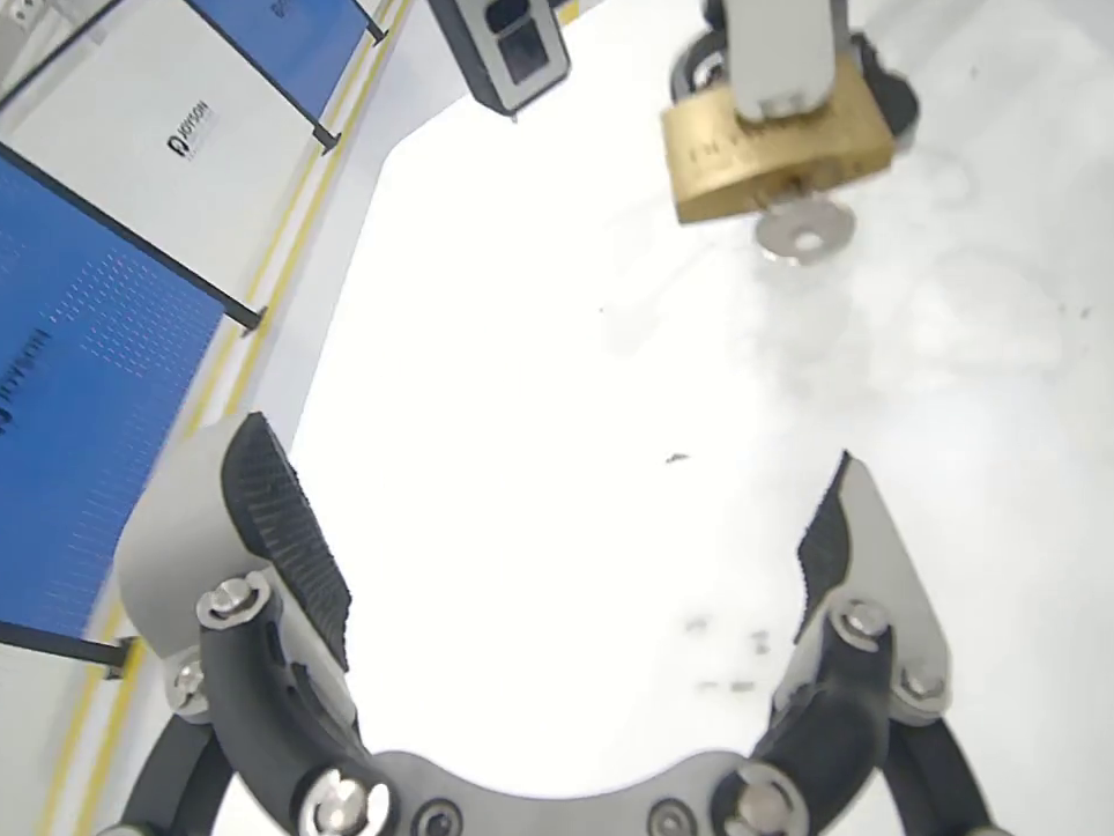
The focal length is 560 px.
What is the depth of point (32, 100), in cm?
184.5
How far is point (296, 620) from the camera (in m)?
0.08
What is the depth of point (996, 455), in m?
0.20
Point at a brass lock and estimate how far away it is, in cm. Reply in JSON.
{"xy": [733, 167], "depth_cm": 11.6}
